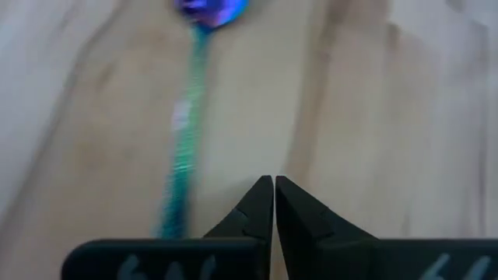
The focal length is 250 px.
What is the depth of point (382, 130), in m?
0.14
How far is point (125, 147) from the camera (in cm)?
10.2
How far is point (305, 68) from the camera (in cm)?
13.5
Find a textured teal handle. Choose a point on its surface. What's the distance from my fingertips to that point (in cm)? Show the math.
Where the fingertips would meet: at (274, 186), depth ≈ 11.0 cm
Textured teal handle: at (187, 107), depth ≈ 11.3 cm
Ahead = object depth − fingertip depth = 11.3 − 11.0 = 0.3 cm
Right of the fingertips ≈ -3.8 cm
Down from the fingertips ≈ -3.5 cm
Distance = √(ahead² + right² + down²) = √(0.3² + (-3.8)² + (-3.5)²) = 5.2 cm
